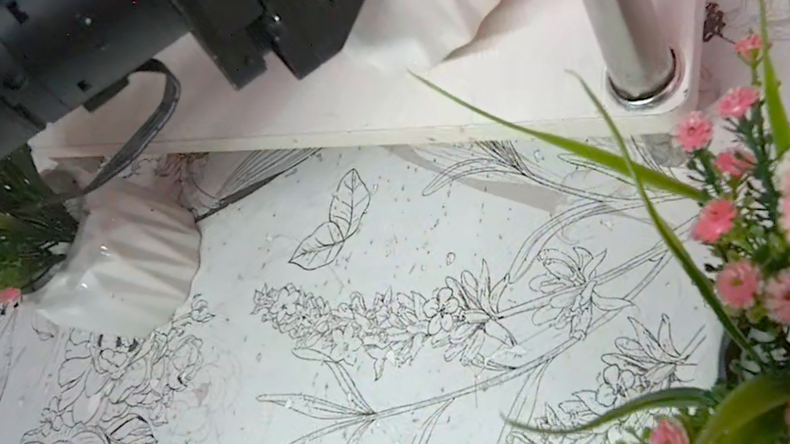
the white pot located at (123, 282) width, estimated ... 3 in
